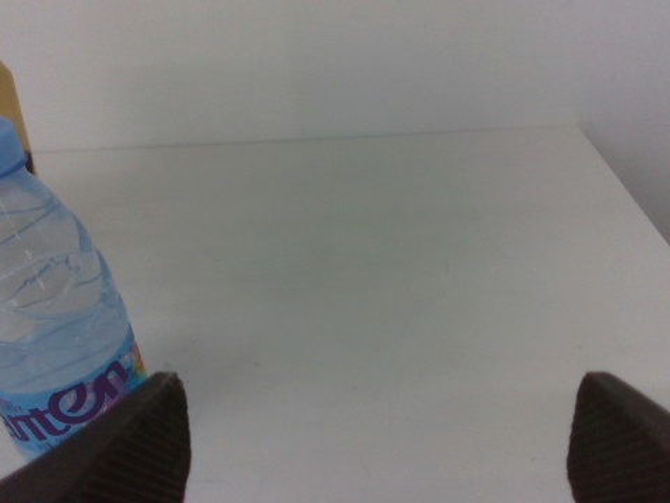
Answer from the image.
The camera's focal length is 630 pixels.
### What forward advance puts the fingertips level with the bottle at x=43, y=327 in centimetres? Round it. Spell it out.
twelve centimetres

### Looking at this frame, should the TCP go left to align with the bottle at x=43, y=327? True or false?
true

